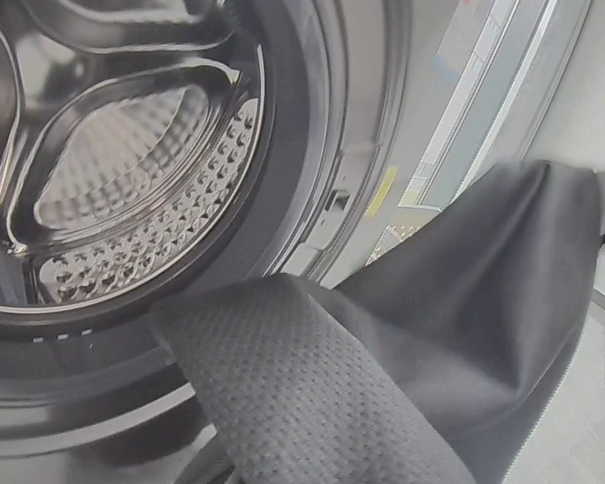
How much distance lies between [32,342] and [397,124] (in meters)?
0.345

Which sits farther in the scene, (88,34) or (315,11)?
(88,34)

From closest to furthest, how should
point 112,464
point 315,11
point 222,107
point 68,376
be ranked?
point 315,11 < point 68,376 < point 112,464 < point 222,107

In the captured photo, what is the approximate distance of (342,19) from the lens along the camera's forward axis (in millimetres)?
191

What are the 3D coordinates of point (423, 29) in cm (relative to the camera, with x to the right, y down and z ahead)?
(9.1, -15.9, 22.5)

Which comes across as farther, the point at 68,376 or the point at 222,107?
the point at 222,107

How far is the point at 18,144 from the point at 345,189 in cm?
37.8

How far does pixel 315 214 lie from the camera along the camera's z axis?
0.949ft

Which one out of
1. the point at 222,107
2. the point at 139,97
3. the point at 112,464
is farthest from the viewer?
the point at 222,107

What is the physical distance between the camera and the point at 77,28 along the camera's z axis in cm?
29.7

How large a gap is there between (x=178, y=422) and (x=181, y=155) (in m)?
0.375

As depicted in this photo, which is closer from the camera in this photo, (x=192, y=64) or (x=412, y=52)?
(x=412, y=52)

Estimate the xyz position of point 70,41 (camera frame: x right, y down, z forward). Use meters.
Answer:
(-0.253, -0.212, 0.299)

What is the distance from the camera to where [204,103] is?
48.6 centimetres

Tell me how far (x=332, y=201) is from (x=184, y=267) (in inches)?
5.80

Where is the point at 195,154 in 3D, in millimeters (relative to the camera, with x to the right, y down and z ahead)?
(-167, -134, 521)

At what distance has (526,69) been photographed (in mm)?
1601

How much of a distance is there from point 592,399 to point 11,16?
1.754 m

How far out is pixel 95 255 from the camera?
459 mm

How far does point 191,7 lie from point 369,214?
1.133 ft

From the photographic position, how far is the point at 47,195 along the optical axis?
408mm

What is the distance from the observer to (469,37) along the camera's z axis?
0.876ft

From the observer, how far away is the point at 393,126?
10.92 inches
